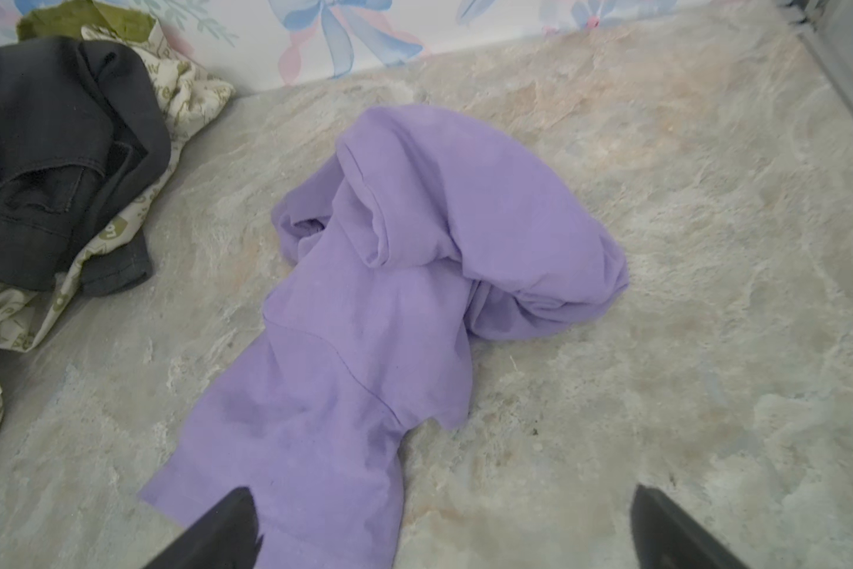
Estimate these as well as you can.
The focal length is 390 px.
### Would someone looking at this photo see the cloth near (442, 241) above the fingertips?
Yes.

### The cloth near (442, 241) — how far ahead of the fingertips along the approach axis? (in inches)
6.3 in.

